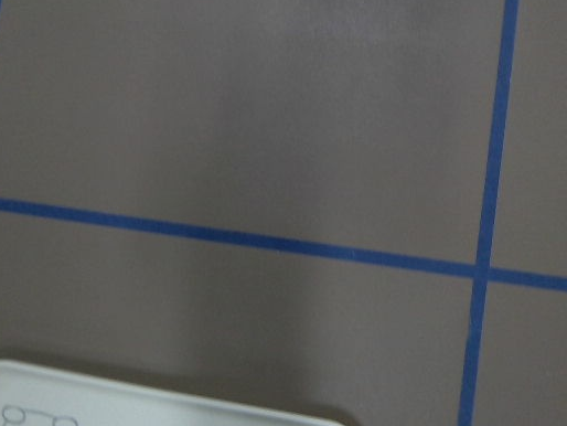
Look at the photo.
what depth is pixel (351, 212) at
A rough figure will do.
0.38 meters.
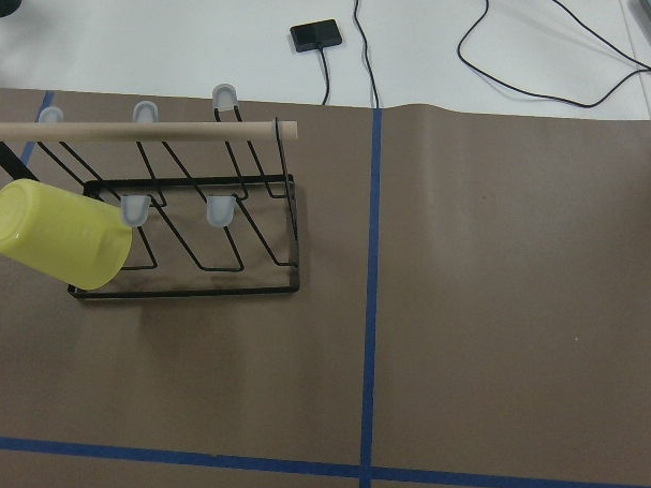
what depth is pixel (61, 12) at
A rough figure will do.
0.82 meters.
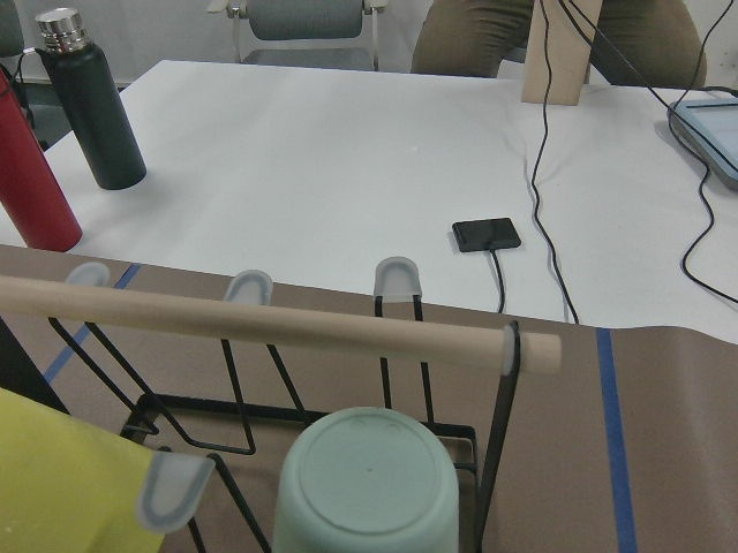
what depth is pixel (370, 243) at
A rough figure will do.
0.66 meters.
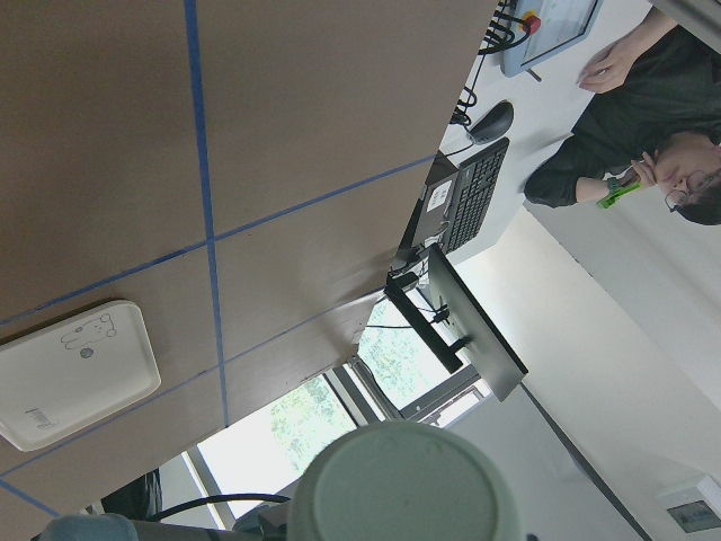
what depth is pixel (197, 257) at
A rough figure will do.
0.70 meters.
